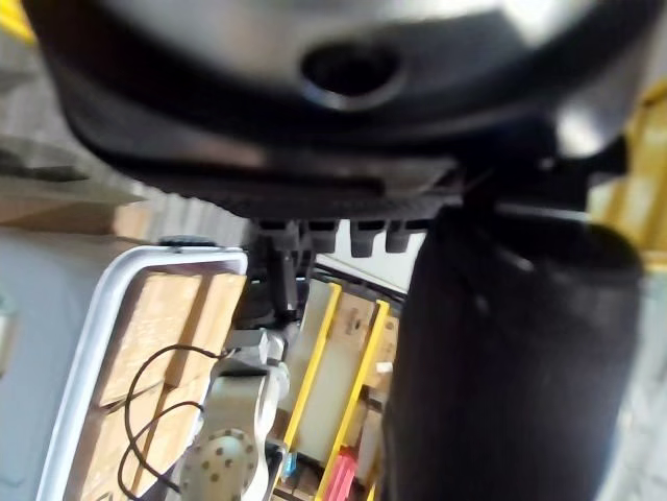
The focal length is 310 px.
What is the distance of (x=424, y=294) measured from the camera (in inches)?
2.46

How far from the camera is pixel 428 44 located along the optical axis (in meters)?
0.043

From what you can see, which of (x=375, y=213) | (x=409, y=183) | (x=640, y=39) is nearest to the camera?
(x=640, y=39)

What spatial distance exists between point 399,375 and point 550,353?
0.029 m

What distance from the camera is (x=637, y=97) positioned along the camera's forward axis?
0.047m

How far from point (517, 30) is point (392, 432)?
7.3cm

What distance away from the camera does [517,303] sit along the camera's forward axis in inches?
2.04

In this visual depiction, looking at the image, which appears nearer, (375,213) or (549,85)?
(549,85)

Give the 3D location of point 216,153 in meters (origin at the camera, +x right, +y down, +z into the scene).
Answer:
(-0.023, -0.020, 0.055)

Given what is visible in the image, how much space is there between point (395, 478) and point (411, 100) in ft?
0.238

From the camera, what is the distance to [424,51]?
0.143 feet

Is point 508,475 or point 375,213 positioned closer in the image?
point 508,475

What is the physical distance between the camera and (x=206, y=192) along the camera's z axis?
2.58 inches

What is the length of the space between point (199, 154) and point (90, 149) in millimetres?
22

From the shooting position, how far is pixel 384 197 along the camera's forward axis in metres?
0.066

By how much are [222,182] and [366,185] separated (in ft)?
0.093

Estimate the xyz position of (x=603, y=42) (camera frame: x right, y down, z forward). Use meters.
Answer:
(0.034, -0.030, 0.040)

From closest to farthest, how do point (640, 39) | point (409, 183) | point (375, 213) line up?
1. point (640, 39)
2. point (409, 183)
3. point (375, 213)

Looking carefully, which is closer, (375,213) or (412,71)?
(412,71)

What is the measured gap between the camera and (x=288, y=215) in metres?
0.086

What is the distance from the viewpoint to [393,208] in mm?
77

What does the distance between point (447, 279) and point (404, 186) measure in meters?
0.020

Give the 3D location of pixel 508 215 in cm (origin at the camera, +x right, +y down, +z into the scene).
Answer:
(2.9, -0.9, 5.7)
